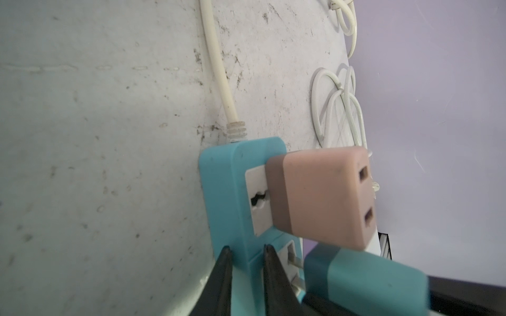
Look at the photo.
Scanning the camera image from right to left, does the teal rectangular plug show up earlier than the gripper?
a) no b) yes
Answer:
b
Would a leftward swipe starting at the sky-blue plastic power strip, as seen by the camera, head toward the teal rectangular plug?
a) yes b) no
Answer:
b
